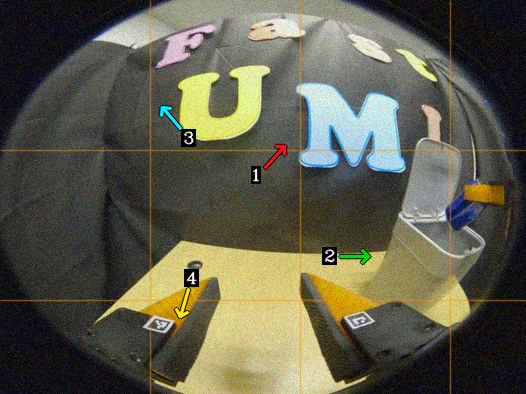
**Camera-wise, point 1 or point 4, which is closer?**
point 4

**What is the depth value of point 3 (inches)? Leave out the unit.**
20.4

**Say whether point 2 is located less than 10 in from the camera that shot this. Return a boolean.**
False

